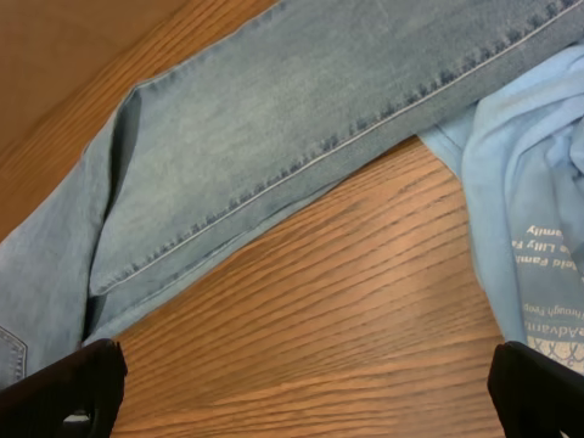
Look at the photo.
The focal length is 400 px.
Estimate the real-world distance between point <297, 312> and point <260, 376>. Give it in inches. Roughly is fine. Tell me briefly.
The 3D distance between point <297, 312> and point <260, 376> comes to 3 inches.
Tell me how far into the scene point <184, 179> sits, measured from the camera. Give it in inches. Roughly is fine. Tell me briefly.
Point <184, 179> has a depth from the camera of 15 inches.
Where along the depth axis is point <297, 312>, counting from the camera? Give it in inches. Roughly is fine. Use a full sentence.
As far as I can tell, point <297, 312> is 13 inches from the camera.
distance camera point <252, 213>
Give it in inches. Roughly is fine. Tell me briefly.
The picture puts point <252, 213> at a depth of 14 inches.
How far back from the lens is point <61, 228>? Give it in inches. Roughly is fine. Tell me briefly.
Point <61, 228> has a depth from the camera of 17 inches.
What distance is point <392, 38> from the camera at? Give it in inches. Roughly is fine. Use a full sentence.
Relative to the camera, point <392, 38> sits at a depth of 12 inches.
